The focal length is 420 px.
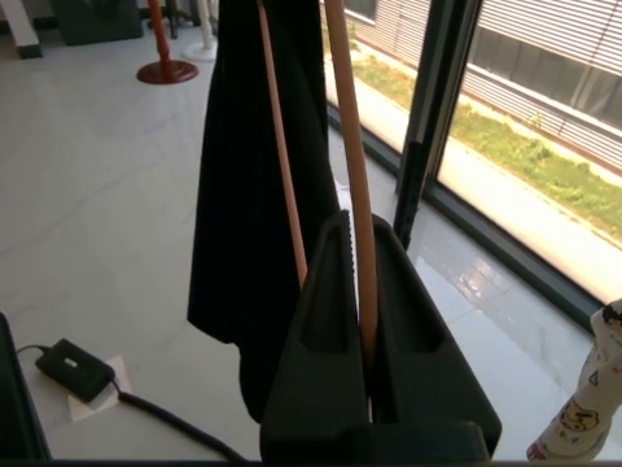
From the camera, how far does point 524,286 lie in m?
1.11

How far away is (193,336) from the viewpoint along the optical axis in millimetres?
1121

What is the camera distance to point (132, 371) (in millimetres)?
1062

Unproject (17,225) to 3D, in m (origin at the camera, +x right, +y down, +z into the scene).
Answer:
(-1.016, -0.030, 1.464)

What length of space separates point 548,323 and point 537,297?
0.271ft

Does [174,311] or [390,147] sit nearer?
[174,311]

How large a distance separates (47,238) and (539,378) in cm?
149.8

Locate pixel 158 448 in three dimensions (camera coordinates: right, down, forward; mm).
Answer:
(-340, 480, 942)

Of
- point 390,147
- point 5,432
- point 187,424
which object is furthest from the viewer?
point 390,147

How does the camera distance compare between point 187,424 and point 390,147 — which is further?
point 390,147

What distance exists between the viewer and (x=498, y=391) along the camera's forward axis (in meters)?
0.90

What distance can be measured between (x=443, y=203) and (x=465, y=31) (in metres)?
0.50

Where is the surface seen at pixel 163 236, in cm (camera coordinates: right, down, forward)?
(-48.0, 1.0, 138.4)

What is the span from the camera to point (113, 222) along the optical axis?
144.5 centimetres

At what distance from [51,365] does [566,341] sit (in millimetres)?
1278

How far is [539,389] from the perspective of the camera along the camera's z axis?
0.90 m

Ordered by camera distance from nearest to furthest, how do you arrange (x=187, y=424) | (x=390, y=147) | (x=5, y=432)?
(x=5, y=432)
(x=187, y=424)
(x=390, y=147)

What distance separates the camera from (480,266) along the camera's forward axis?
1172 mm

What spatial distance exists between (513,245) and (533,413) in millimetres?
489

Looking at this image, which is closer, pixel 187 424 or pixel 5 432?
pixel 5 432

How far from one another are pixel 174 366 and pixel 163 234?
0.49 meters

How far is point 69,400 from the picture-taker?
103.3 cm

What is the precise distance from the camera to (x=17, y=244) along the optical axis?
1.40 m
